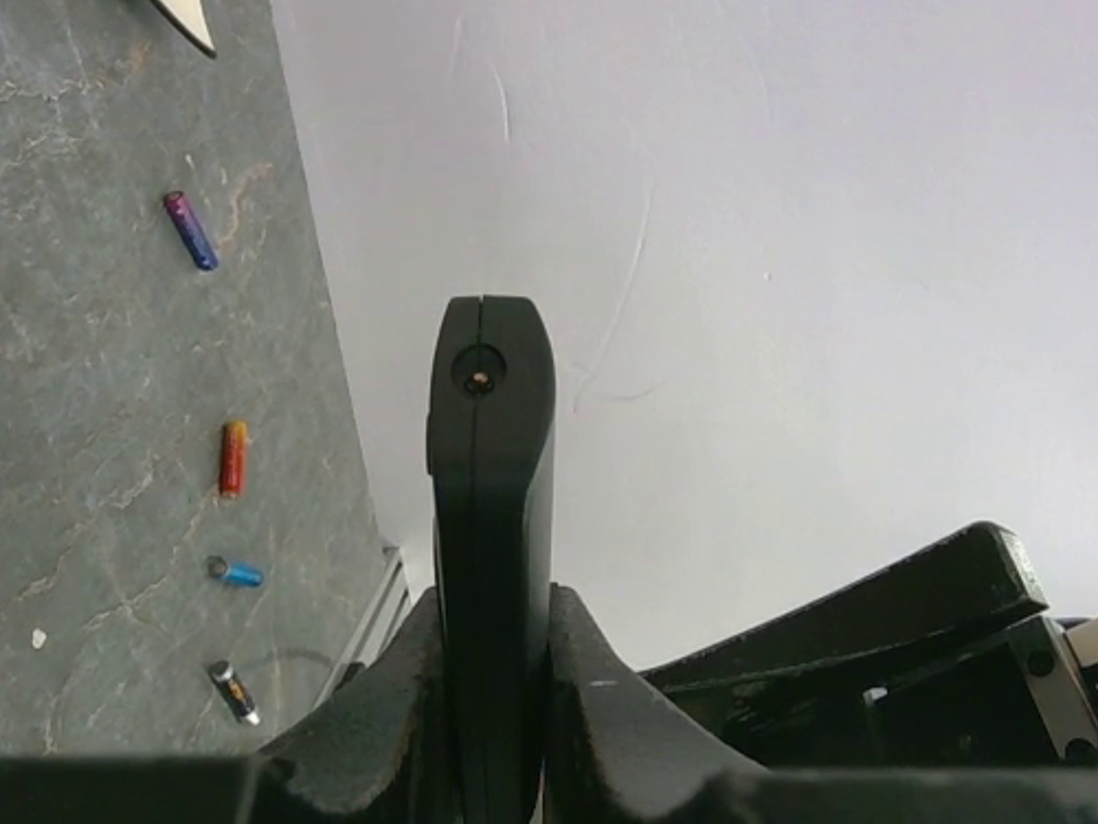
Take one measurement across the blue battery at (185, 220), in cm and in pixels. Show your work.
Real size: about 4.2 cm
Endpoints: (171, 192), (210, 269)
Apparent size = sqrt((210 - 171)^2 + (269 - 192)^2) = 86 px
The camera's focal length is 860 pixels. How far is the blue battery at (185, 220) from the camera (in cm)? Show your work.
Depth = focal length * real size / apparent size = 860 * 4.2 / 86 = 42.0 cm
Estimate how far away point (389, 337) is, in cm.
74.8
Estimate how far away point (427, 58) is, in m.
0.687
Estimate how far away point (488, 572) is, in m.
0.091
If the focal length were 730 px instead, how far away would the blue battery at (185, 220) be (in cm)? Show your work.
Depth = focal length * real size / apparent size = 730 * 4.2 / 86 = 35.7 cm
